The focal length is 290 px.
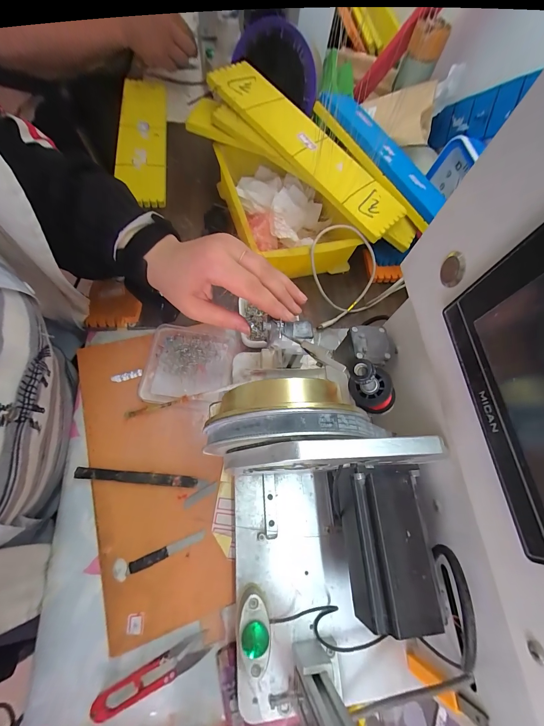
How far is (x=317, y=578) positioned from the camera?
0.972ft

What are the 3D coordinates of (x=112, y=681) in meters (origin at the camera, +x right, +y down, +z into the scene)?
(-0.143, 0.285, 0.261)

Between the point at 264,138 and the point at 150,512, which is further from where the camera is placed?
the point at 264,138

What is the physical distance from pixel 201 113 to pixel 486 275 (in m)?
0.51

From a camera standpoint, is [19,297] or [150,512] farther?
[150,512]

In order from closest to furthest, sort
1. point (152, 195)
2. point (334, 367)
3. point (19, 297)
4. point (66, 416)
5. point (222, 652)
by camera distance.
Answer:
point (334, 367) → point (19, 297) → point (222, 652) → point (66, 416) → point (152, 195)

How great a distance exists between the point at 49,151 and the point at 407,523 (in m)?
0.47

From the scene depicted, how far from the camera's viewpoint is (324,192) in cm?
41.2

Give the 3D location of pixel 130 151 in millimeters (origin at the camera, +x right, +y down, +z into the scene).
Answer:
(-251, -374, 517)

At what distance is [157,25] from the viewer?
1.836 feet

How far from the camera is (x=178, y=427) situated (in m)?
0.36

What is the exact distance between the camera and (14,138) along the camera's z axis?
11.22 inches

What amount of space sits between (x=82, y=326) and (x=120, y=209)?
0.586 feet

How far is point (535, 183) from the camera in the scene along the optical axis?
18.5 cm

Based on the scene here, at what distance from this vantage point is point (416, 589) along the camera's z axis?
21.2cm

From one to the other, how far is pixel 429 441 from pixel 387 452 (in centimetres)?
2.9

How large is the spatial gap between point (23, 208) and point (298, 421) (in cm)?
26.3

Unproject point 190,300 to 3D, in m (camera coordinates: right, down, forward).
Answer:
(-0.076, -0.058, 0.274)

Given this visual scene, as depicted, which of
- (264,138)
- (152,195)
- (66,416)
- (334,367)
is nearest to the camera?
(334,367)

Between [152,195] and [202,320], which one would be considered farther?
[152,195]

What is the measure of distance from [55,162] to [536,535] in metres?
0.46

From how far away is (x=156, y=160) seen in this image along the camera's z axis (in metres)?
0.51

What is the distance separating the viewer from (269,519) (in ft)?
1.01
